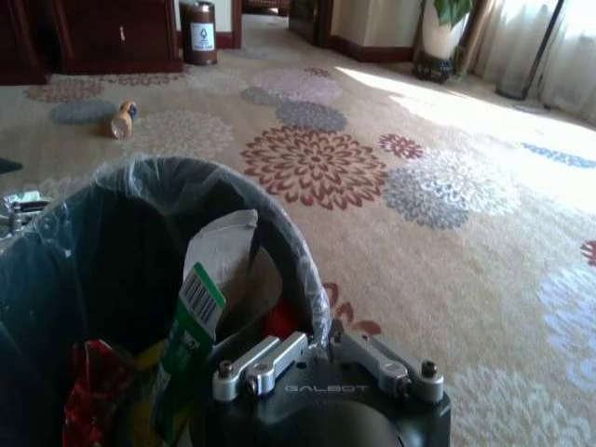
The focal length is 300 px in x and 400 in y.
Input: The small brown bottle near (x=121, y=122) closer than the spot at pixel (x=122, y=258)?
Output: Nope
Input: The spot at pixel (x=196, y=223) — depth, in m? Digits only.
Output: 0.224
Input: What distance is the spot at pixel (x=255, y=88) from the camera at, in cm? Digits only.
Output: 176.1
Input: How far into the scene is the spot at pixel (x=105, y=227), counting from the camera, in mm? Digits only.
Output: 218
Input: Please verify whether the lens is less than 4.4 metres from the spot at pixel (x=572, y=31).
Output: Yep
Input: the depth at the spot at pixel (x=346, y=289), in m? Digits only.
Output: 0.737
